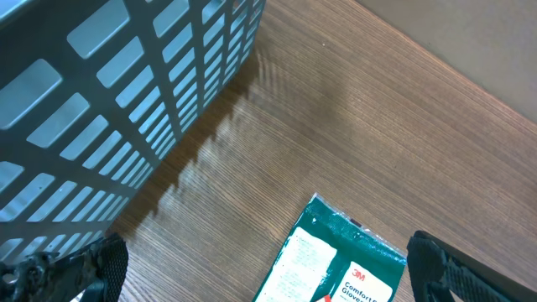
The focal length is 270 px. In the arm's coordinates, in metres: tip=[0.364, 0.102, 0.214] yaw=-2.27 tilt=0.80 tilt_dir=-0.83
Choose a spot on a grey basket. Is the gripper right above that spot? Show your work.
Grey basket: at (118, 66)
Where the gripper would land: (242, 245)
Offset right in the picture ~ -0.069 m
Offset up in the picture ~ 0.080 m
Picture right, in the arm's axes = (cos(yaw), sin(yaw)) = (cos(-2.27), sin(-2.27)) = (-0.644, -0.765)
Picture up, in the arm's axes = (-sin(yaw), cos(yaw)) = (0.765, -0.644)
Move = offset right * picture right + offset up * picture up = -0.069 * (-0.644, -0.765) + 0.080 * (0.765, -0.644) = (0.106, 0.001) m
New position = tip + move = (0.364, 0.102) + (0.106, 0.001) = (0.470, 0.103) m
Length of the move = sqrt(0.106**2 + 0.001**2) = 0.106 m
Lined up (within 0.02 m)? 0.106 >= 0.02, so no
